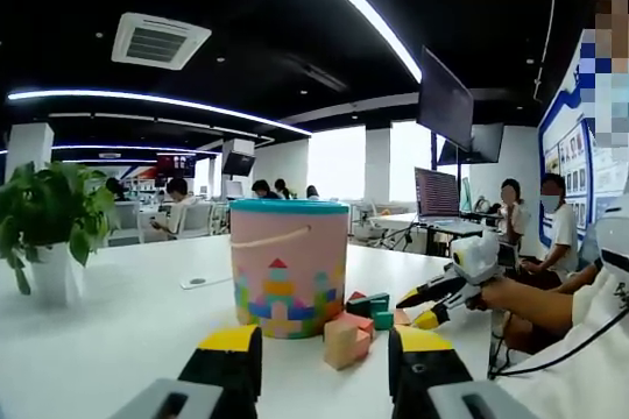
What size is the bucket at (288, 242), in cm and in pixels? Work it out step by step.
Physical size ≈ 17.0 cm
Edge pixels: (233, 268), (344, 268)
Apparent size = 344 - 233 = 111 px
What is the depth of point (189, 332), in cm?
32.3
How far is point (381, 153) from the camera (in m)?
4.854
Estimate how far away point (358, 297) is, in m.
0.454
